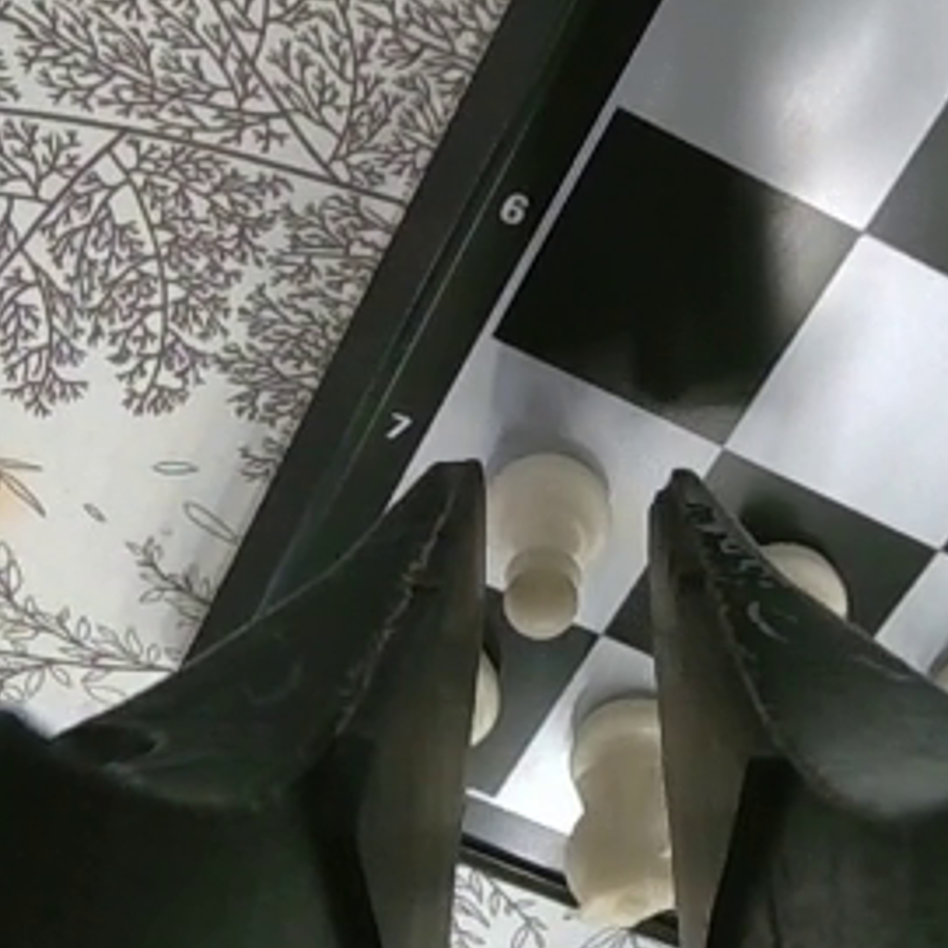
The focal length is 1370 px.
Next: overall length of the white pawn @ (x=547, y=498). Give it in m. approx. 0.022 m
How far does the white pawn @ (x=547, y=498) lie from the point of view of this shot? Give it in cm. approx. 16.5 cm
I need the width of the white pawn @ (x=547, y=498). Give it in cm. approx. 1.2 cm
